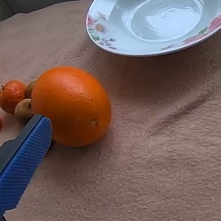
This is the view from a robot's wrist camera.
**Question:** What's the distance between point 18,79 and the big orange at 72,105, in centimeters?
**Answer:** 17.0 cm

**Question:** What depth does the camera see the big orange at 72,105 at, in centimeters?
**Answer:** 16.3 cm

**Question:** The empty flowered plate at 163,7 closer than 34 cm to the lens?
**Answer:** yes

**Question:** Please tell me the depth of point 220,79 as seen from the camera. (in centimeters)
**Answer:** 17.8 cm

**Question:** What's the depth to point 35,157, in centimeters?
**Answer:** 10.3 cm

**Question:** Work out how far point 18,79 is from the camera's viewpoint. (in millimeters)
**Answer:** 296 mm

